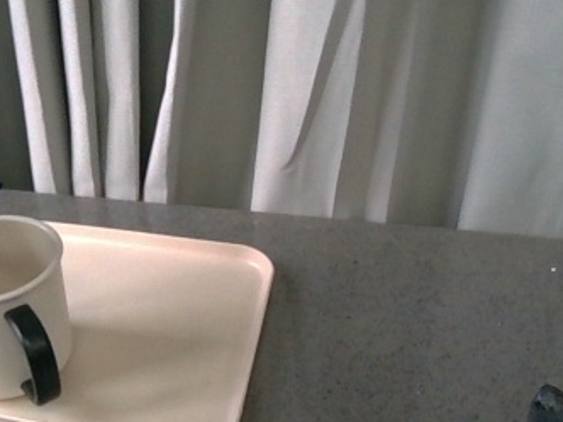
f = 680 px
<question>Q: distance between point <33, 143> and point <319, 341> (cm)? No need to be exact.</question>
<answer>34 cm</answer>
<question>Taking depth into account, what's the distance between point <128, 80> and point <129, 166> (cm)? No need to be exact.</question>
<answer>9 cm</answer>
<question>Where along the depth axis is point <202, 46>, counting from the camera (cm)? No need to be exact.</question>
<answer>57 cm</answer>
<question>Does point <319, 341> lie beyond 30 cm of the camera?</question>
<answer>yes</answer>
